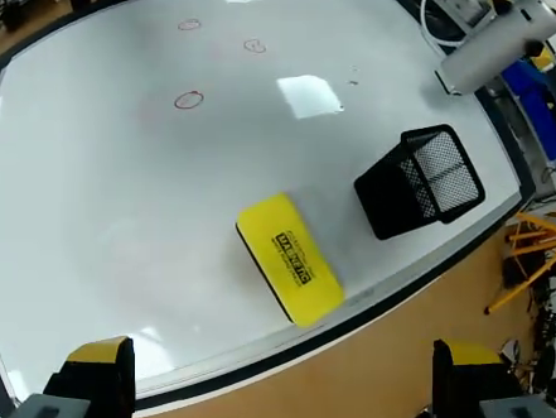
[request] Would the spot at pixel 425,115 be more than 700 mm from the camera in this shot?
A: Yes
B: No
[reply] B
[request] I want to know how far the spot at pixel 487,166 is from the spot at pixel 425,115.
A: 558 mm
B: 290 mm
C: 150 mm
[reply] C
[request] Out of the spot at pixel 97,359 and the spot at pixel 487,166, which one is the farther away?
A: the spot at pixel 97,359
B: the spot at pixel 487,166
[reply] B
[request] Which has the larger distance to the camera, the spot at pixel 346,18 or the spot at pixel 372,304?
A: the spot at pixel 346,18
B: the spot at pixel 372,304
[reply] A
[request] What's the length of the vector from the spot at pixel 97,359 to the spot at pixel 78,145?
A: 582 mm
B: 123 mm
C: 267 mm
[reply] C
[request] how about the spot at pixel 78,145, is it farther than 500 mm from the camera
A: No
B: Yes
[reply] A
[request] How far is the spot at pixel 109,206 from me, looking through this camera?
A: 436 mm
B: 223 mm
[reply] B
